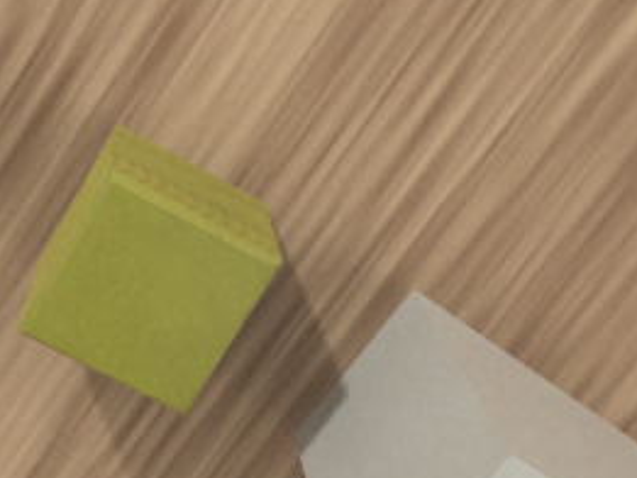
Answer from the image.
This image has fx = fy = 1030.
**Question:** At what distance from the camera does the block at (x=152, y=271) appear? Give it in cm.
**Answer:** 18.4 cm.

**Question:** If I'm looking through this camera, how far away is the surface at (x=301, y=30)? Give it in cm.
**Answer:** 20.8 cm.

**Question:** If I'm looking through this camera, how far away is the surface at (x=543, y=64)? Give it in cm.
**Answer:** 21.8 cm.

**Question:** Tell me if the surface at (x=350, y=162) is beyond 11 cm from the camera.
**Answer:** Yes.

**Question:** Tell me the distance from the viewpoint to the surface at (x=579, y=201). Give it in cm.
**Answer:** 23.0 cm.

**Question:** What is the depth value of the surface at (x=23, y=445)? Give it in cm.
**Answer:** 23.1 cm.

